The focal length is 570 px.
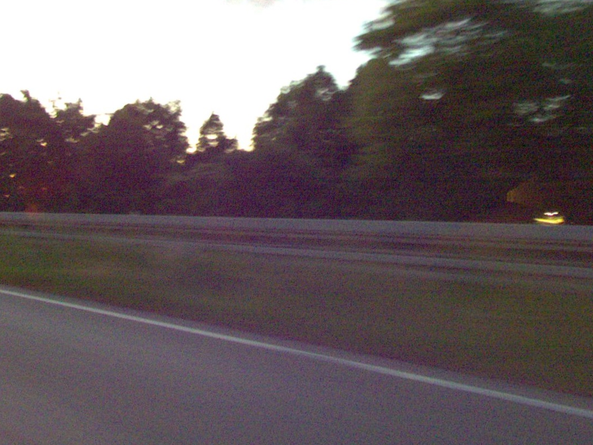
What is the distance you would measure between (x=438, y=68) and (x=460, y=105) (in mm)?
1327

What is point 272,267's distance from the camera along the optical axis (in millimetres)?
8509

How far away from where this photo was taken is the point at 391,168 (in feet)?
75.6

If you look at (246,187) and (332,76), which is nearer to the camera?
(246,187)

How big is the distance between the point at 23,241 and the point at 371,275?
29.9 ft

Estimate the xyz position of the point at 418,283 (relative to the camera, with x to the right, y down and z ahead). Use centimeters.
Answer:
(149, 72, 742)

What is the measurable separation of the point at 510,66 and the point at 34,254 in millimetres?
17041

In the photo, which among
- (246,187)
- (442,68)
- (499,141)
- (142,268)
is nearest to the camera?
(142,268)

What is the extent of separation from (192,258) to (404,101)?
12670 mm

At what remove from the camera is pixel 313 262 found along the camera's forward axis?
26.6ft

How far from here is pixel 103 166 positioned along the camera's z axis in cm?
3061

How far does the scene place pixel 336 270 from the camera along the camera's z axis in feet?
25.3

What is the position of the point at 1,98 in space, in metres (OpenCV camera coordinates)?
(-19.90, -8.11, 35.57)

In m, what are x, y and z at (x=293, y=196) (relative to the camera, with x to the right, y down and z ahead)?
(-0.20, -1.27, 29.01)

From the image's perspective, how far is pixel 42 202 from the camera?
36.2 metres

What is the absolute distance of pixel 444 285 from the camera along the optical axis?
7.96 m

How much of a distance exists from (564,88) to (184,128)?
4113 centimetres

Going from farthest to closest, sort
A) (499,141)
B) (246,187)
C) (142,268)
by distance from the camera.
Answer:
(246,187)
(499,141)
(142,268)

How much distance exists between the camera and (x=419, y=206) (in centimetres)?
2222

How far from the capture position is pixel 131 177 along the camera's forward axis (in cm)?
3146

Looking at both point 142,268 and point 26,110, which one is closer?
point 142,268

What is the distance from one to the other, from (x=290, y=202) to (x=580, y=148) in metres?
13.3
